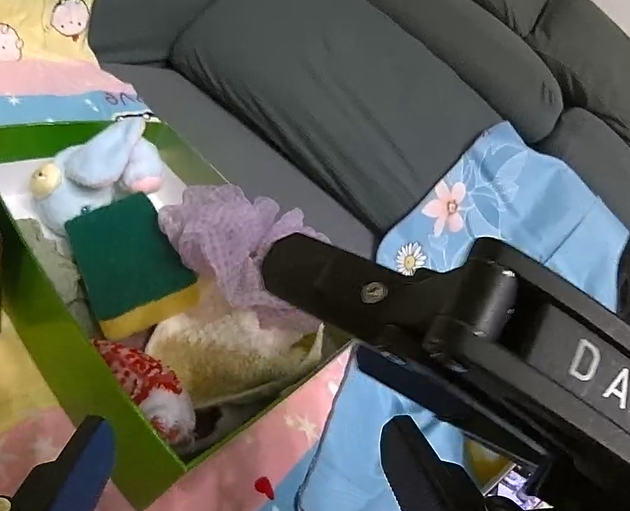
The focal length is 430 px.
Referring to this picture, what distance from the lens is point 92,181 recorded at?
0.835 ft

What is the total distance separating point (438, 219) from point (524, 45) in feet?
1.629

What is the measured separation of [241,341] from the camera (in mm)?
233

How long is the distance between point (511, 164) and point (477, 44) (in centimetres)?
29.7

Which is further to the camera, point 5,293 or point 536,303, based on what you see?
point 5,293

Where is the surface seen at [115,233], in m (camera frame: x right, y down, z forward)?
(-0.125, -0.016, 0.248)

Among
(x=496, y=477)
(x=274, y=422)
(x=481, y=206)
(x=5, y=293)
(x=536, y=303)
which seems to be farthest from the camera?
(x=481, y=206)

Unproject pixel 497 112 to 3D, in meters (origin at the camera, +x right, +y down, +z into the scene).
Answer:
(0.381, -0.300, 0.790)

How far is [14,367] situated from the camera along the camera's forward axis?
0.198 metres

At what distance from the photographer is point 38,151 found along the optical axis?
0.917 feet

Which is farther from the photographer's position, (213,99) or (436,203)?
(213,99)

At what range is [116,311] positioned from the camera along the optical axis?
21.6 centimetres

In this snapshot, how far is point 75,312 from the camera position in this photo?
0.709ft

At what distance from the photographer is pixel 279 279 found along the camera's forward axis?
0.368 feet

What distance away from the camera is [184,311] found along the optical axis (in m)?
0.249

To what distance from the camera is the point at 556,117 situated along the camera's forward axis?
2.540ft

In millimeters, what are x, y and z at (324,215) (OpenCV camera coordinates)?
(15, -60, 643)

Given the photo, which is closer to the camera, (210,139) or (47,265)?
(47,265)

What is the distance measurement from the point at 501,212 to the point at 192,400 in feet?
2.054

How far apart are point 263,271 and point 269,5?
77.5cm

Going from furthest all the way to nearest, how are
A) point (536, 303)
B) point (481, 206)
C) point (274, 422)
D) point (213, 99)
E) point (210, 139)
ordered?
point (213, 99)
point (481, 206)
point (210, 139)
point (274, 422)
point (536, 303)

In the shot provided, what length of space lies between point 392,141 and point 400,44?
222 millimetres

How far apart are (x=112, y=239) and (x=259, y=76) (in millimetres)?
547
